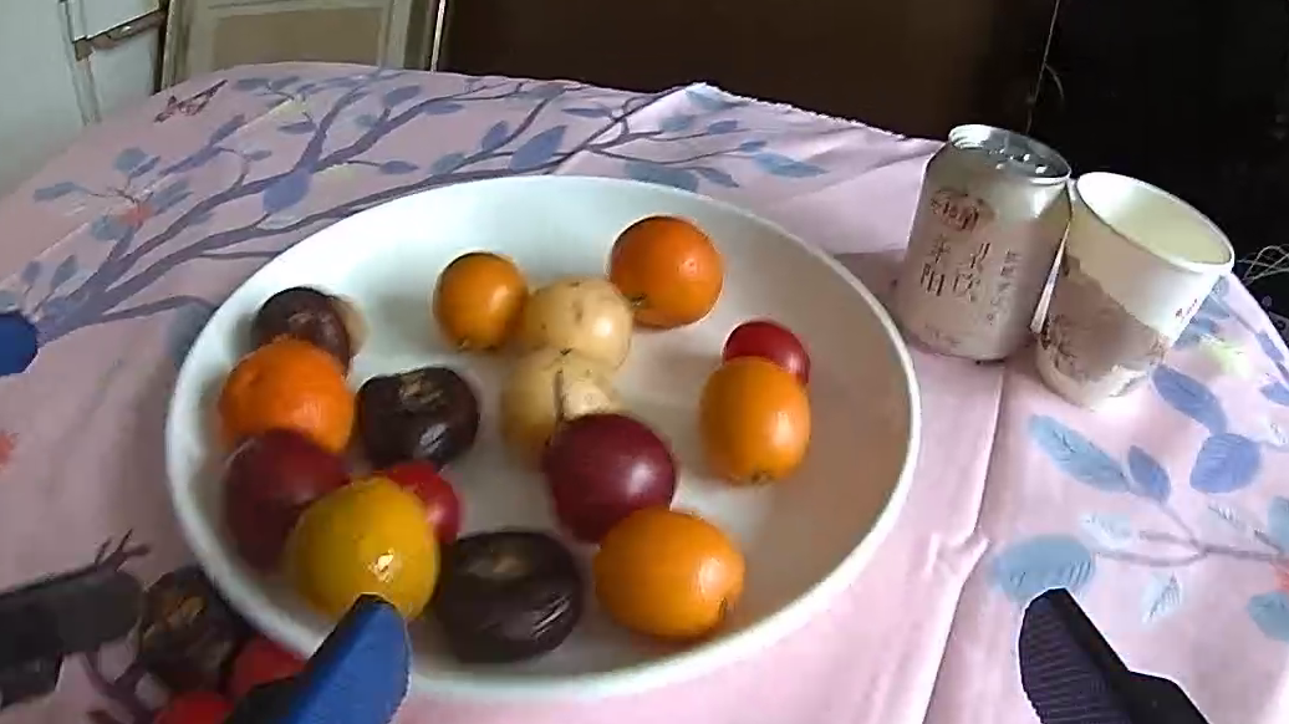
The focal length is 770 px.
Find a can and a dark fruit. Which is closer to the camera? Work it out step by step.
Can: at (992, 219), depth ≈ 28.1 cm
Dark fruit: at (611, 467), depth ≈ 20.6 cm
Depths: 20.6 < 28.1
Answer: dark fruit
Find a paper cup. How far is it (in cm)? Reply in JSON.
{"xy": [1144, 259], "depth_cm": 25.1}
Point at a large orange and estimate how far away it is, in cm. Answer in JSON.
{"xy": [286, 382], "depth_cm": 20.6}
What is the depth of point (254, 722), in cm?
7.2
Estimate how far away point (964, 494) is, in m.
0.262
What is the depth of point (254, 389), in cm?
20.3
